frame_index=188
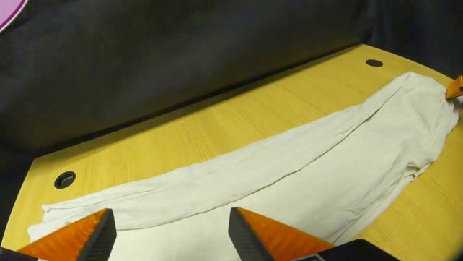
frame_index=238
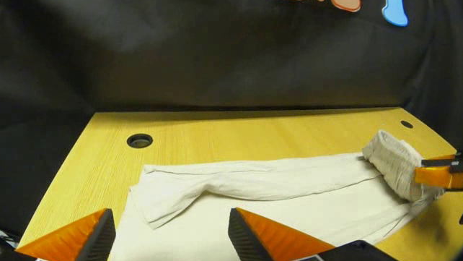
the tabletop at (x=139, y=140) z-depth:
44.9 cm
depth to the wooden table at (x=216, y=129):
52.8 cm
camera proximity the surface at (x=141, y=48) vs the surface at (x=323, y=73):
The surface at (x=141, y=48)
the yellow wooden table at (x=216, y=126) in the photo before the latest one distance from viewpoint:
46.9 cm
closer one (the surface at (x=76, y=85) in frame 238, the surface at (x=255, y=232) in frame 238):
The surface at (x=255, y=232) in frame 238
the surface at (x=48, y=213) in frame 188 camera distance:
29.1 cm
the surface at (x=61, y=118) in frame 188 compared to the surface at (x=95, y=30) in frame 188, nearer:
The surface at (x=95, y=30) in frame 188
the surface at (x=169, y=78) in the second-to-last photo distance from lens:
44.3 cm
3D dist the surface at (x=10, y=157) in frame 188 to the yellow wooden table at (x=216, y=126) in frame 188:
50.9 cm
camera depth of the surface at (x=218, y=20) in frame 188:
42.1 cm
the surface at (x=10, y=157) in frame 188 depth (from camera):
36.1 cm
